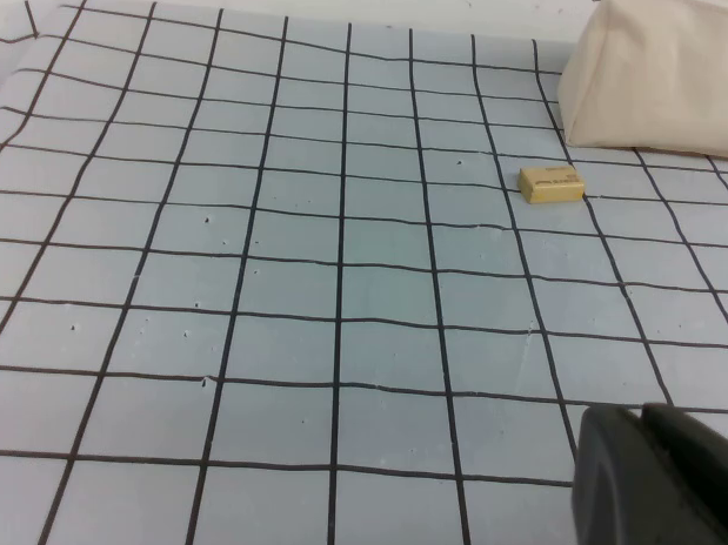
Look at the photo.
Estimate depth: the surface at (x=659, y=391). Answer in cm. Answer in JSON. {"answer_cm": 31.7}
From where this photo was taken, how far away is the surface at (x=53, y=32)? Answer in cm. Answer in JSON. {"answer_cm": 49.2}
The surface at (x=85, y=360) — depth? Answer in cm. Answer in JSON. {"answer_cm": 29.6}
Which of these is closer to the viewer: the surface at (x=174, y=140) or the surface at (x=302, y=395)? Answer in JSON. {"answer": "surface at (x=302, y=395)"}
What is the Euclidean distance between the surface at (x=480, y=206) and the surface at (x=85, y=360)? Answer in cm. Answer in JSON. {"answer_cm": 22.6}
